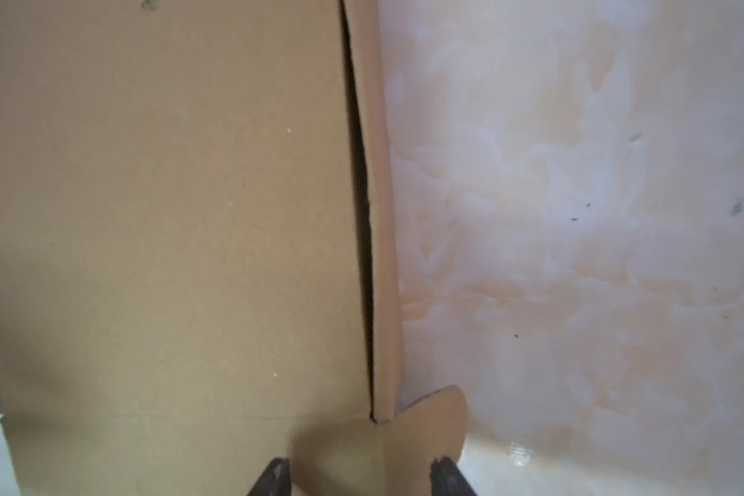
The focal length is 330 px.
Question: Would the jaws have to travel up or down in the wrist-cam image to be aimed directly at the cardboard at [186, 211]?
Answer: Shift up.

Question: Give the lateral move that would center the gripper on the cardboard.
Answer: About 53 millimeters to the left, I think.

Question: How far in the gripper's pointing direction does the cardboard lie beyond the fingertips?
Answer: Still 42 millimeters.

